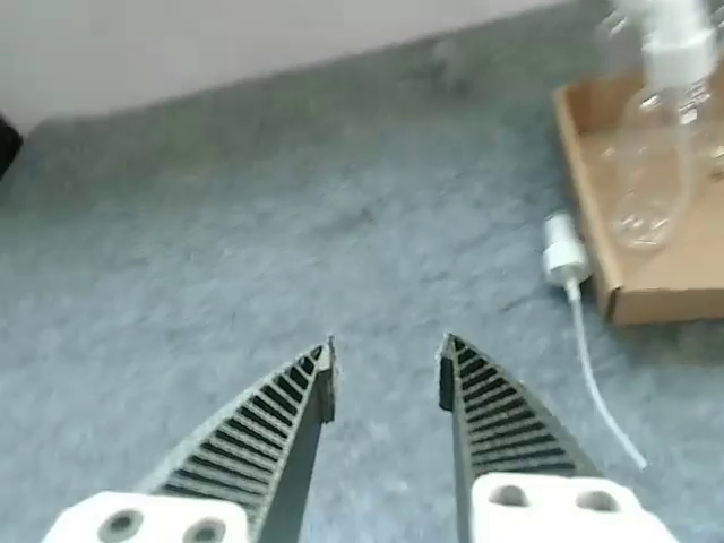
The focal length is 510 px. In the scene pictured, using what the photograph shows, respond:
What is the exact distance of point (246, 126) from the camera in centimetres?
43.6

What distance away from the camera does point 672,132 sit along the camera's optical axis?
0.233 metres

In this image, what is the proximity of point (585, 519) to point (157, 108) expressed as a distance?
508 mm

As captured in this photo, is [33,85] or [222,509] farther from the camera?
[33,85]

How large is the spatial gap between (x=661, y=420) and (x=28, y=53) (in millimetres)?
578

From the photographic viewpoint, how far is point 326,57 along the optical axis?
0.455 metres

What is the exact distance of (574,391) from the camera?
0.856 feet

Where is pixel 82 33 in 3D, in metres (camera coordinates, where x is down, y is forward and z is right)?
(-0.214, 0.459, -0.251)

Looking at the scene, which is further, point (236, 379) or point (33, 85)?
point (33, 85)

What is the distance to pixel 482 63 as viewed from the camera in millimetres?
397

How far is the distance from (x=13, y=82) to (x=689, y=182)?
587 mm

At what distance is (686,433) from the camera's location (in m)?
0.239

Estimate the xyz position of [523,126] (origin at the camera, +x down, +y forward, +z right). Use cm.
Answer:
(-10.1, 35.5, 11.1)

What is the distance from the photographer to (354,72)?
0.433 m

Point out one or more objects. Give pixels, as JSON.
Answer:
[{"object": "box", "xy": [668, 284]}]

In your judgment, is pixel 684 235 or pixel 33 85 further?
pixel 33 85

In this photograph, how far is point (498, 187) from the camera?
0.335 meters

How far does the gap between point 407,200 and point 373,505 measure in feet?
0.628
